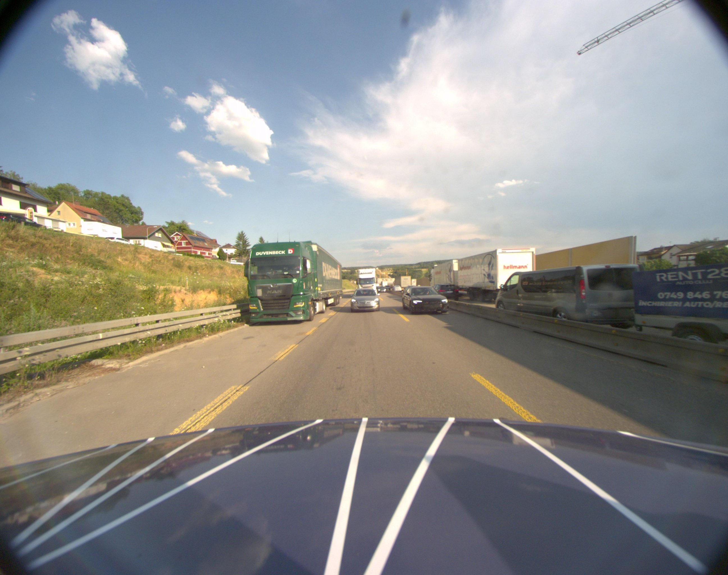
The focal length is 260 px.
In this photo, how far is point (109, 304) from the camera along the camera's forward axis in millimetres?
9714

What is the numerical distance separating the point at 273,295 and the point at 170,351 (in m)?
4.14

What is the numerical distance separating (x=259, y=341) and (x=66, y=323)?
581 centimetres

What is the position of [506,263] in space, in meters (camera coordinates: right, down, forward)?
(9.21, -1.77, 16.70)

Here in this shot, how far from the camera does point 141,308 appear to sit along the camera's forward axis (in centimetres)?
1097

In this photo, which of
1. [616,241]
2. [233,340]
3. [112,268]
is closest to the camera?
[233,340]

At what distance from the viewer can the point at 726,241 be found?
7228 centimetres

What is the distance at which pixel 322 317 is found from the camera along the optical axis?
14069 millimetres

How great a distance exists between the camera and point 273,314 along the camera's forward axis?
34.8ft

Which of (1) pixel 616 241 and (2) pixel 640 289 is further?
(1) pixel 616 241

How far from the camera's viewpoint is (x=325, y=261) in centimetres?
1627

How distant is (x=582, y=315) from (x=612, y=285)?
3.62 ft

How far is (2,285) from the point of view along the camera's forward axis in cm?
699

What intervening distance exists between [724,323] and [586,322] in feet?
7.81

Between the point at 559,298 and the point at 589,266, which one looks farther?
the point at 589,266

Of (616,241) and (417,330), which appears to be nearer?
(417,330)

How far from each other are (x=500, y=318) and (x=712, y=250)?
318 ft

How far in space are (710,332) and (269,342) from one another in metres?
9.88

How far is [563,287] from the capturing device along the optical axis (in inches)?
302

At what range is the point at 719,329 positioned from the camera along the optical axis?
4.46 m

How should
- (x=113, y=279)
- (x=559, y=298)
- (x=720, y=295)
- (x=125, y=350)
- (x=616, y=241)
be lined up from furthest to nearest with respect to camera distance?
(x=616, y=241) > (x=113, y=279) > (x=559, y=298) > (x=125, y=350) > (x=720, y=295)

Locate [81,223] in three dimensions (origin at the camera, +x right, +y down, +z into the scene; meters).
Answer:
(-55.98, -13.13, 50.29)

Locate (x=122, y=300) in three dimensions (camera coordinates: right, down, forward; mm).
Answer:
(-9771, 398, 10280)
